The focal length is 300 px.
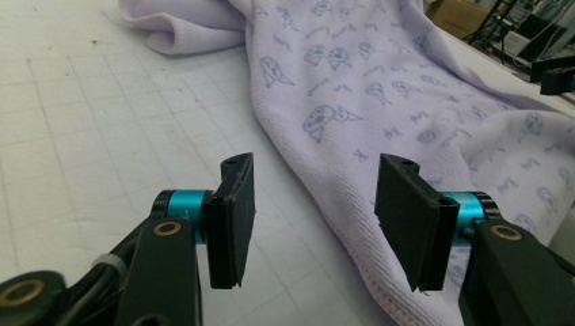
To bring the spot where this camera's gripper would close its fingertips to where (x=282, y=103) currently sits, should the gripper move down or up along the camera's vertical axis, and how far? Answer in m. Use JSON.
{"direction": "up", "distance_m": 0.046}

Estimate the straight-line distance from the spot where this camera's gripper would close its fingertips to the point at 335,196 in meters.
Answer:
0.034

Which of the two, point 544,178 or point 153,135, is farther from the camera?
point 544,178

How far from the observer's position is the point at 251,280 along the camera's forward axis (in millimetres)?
120

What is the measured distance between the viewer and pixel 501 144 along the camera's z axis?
0.791 feet

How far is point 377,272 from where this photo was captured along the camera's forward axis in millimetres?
105

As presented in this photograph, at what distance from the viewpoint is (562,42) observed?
8.934ft

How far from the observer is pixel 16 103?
0.150 meters

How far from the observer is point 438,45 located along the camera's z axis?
34.0cm

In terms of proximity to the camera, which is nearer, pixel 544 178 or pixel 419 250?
pixel 419 250

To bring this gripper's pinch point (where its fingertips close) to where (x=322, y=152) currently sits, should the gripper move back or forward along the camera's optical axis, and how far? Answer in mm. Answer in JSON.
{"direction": "forward", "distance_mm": 54}

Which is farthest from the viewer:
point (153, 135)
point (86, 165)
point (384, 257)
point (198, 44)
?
point (198, 44)

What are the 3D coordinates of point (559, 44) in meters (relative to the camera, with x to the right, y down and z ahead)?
(2.529, -1.105, 2.729)

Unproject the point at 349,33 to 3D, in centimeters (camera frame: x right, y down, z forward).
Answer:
(6.1, -12.8, 29.1)

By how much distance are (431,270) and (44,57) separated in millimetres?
233

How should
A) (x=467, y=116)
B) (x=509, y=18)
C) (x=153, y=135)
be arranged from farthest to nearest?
(x=509, y=18) → (x=467, y=116) → (x=153, y=135)

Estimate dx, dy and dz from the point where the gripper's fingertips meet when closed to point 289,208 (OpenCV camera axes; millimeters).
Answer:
(-9, 16, 37)

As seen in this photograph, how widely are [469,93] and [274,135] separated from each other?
0.252m

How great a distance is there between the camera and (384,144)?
19.6 centimetres

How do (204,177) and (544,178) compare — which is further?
(544,178)

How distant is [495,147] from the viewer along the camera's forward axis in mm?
236

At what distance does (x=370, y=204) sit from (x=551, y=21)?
145.73 inches

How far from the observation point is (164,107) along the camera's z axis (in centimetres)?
17.7

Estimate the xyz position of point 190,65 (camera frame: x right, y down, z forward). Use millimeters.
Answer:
(-72, -71, 216)

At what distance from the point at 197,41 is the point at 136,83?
59 mm

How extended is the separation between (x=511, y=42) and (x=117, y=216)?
3603mm

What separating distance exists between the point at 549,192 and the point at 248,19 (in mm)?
265
